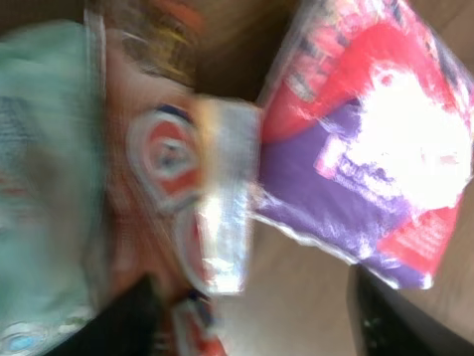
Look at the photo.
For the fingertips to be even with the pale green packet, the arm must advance 2 centimeters.
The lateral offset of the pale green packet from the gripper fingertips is 7 centimeters left.
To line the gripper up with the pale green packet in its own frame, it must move 4 centimeters up.
